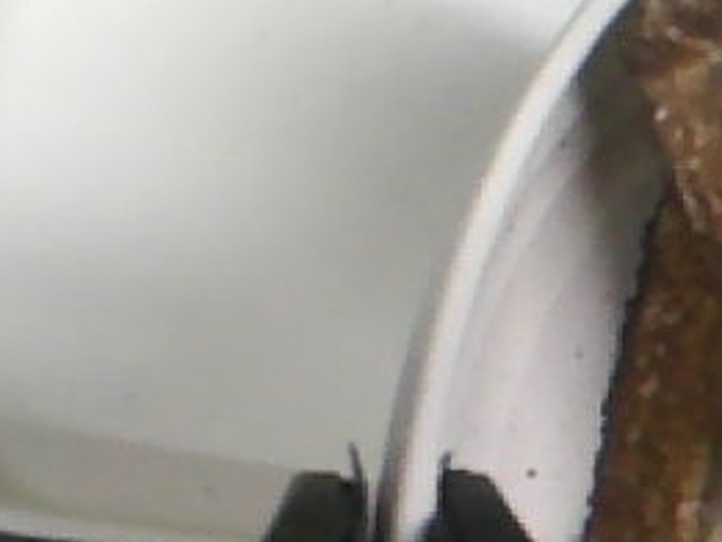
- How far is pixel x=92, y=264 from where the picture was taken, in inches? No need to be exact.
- That's 10 inches.
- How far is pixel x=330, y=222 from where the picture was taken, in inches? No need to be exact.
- That's 11 inches.
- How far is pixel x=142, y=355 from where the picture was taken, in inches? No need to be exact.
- That's 10 inches.
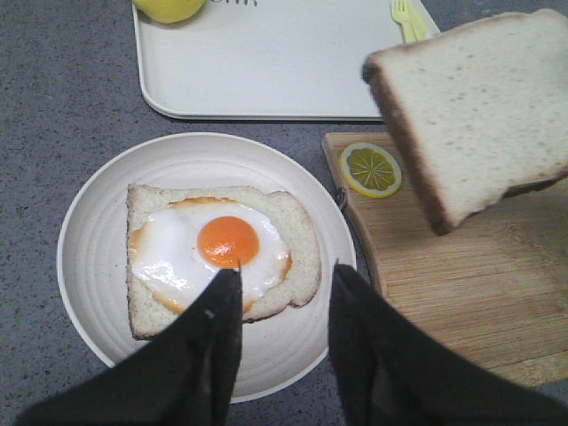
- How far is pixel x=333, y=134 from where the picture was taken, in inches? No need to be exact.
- That's 16 inches.
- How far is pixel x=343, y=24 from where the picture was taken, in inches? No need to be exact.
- That's 21 inches.
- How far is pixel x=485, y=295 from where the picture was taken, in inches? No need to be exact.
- That's 14 inches.
